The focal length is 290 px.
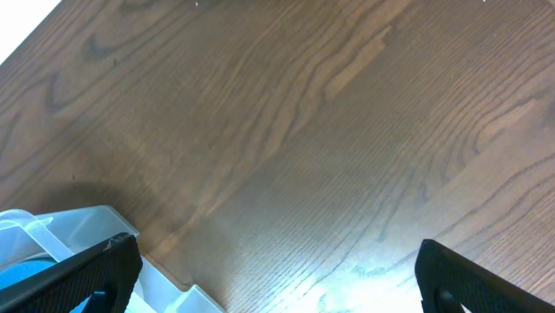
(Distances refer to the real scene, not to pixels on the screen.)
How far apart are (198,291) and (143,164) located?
188 millimetres

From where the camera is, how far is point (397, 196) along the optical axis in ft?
1.228

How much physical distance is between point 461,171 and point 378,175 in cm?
10.4

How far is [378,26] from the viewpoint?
0.367m

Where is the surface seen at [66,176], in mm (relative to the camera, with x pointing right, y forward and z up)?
(-297, 401, -28)

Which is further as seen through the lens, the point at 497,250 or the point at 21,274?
the point at 497,250

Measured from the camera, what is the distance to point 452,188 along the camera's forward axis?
37.0 centimetres

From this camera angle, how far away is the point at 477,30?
1.182ft

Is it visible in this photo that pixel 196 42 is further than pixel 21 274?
Yes

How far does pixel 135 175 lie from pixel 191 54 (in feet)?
0.594

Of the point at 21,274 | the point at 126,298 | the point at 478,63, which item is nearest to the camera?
the point at 126,298

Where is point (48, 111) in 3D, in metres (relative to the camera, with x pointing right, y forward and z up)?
(-0.322, 0.399, 0.064)

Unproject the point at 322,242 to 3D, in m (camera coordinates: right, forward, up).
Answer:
(0.059, 0.382, -0.113)

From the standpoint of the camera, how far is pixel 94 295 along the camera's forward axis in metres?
0.081

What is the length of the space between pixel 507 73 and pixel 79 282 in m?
0.463

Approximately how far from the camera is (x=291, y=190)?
382mm

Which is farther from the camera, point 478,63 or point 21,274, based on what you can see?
point 478,63

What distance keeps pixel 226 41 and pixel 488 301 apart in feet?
1.256

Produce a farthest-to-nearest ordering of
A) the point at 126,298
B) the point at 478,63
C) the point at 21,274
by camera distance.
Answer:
the point at 478,63
the point at 21,274
the point at 126,298

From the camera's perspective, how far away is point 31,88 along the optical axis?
400mm

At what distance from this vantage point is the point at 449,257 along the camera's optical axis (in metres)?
0.077

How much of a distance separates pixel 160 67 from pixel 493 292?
0.411 meters

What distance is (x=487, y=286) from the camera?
0.208ft
